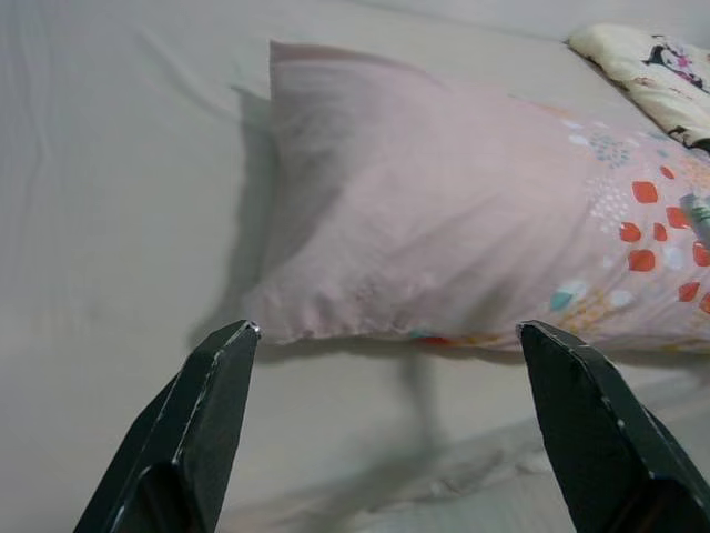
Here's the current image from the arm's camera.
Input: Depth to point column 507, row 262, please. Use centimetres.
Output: ~37.2cm
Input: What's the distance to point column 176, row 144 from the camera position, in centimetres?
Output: ~51.3cm
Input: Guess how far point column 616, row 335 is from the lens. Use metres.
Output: ~0.438m
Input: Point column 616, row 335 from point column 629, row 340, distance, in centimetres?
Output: ~2.4cm
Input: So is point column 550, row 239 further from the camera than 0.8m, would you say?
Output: no
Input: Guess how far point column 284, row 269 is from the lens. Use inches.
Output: ~12.8in
